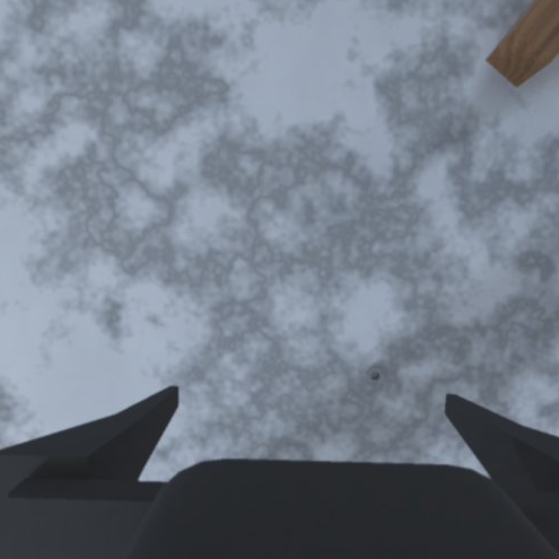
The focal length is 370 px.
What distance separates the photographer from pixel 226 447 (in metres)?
0.267

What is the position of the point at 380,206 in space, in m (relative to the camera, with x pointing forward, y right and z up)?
(0.254, 0.069, 0.050)

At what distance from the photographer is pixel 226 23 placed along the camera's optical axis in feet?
0.817

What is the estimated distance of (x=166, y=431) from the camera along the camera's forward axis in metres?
0.268

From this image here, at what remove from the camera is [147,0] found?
250 millimetres

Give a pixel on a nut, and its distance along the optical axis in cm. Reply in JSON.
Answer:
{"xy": [377, 377], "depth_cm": 25.8}

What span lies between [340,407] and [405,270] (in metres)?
0.107

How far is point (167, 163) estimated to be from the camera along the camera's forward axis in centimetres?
25.6

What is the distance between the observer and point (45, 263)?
10.32 inches

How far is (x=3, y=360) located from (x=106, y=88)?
20.0 centimetres

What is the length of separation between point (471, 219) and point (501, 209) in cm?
2.2

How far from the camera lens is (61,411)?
0.269 metres

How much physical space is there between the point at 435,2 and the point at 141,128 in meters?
0.211

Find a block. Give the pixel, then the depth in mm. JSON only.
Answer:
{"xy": [549, 23], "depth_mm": 212}

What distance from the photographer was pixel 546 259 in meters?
0.253

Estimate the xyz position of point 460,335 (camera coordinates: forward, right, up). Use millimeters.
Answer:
(258, 128, -40)
